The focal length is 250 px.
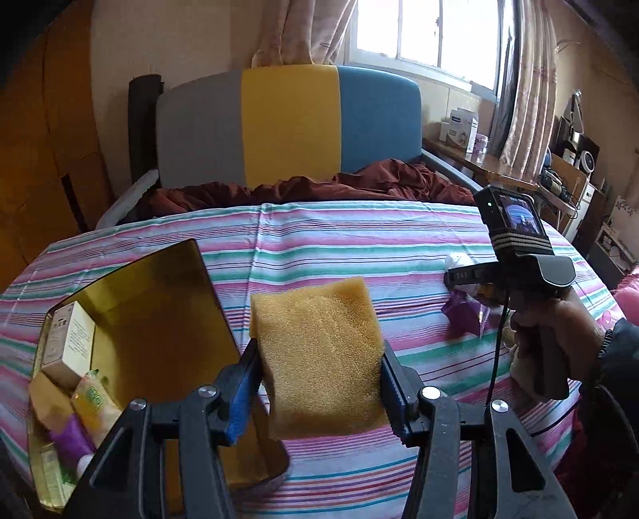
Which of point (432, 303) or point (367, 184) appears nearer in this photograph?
point (432, 303)

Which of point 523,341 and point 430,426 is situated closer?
point 430,426

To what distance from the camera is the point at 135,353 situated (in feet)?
0.692

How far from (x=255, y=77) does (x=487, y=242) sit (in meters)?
0.945

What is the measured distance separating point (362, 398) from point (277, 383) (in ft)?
0.113

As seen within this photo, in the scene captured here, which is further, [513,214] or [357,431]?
[513,214]

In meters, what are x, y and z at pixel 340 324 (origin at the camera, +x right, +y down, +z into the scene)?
(0.010, 0.021, 0.108)

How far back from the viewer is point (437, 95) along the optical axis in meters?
0.977

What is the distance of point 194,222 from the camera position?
40.8 centimetres

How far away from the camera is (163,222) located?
414 mm

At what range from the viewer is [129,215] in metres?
0.610

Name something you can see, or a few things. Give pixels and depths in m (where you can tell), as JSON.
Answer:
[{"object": "purple wrapper", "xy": [465, 313], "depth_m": 0.239}, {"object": "open gold-lined box", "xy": [160, 311], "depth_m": 0.256}, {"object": "striped tablecloth", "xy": [360, 240], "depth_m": 0.369}, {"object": "yellow packet", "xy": [94, 403]}, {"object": "cream carton", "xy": [70, 339]}, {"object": "yellow sponge", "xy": [320, 359], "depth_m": 0.098}]

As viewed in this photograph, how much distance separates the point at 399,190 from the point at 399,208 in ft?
0.637

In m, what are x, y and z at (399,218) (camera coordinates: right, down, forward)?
(0.152, -0.112, 0.429)

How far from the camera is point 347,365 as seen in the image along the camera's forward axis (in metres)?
0.097

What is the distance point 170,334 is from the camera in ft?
0.770

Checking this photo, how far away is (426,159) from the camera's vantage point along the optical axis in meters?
0.891

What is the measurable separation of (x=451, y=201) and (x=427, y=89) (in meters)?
0.906
